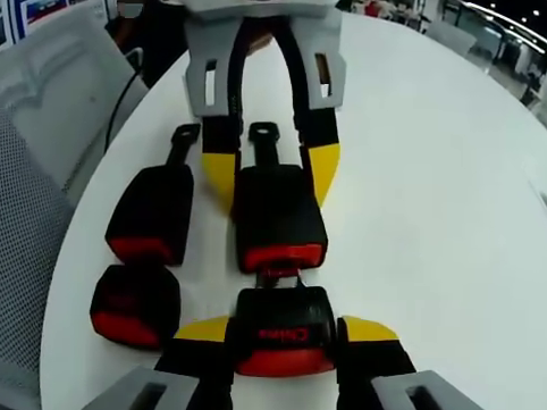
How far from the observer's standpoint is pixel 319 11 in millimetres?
101

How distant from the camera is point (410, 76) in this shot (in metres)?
0.390

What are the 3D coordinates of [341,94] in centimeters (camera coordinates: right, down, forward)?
(4.3, -7.1, 13.9)

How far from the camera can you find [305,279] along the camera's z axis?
0.149 m

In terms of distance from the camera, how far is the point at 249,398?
0.103 metres

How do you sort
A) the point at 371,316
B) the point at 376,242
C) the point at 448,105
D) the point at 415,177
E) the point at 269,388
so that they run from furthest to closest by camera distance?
the point at 448,105, the point at 415,177, the point at 376,242, the point at 371,316, the point at 269,388

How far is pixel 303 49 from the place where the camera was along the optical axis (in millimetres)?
122

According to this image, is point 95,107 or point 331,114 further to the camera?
point 95,107

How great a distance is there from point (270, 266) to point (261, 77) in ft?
0.971

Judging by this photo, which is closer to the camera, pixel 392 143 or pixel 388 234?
pixel 388 234

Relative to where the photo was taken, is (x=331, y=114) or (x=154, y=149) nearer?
(x=331, y=114)

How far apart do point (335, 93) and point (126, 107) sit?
0.995ft

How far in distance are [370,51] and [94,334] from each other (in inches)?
27.49

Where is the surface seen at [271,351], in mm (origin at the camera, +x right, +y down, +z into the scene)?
(-1, 67, 96)

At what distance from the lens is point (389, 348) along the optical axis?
2.84 inches

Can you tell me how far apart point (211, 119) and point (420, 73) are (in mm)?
532

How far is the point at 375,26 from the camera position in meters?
0.797

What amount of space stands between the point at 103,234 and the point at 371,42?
762mm

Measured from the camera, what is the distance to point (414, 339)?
0.120 meters

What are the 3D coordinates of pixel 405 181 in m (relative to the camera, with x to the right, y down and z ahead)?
(0.125, -0.022, 0.204)

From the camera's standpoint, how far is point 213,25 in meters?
0.106

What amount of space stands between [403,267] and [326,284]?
60 mm

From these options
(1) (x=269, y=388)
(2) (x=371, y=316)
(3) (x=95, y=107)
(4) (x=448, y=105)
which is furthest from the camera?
(4) (x=448, y=105)
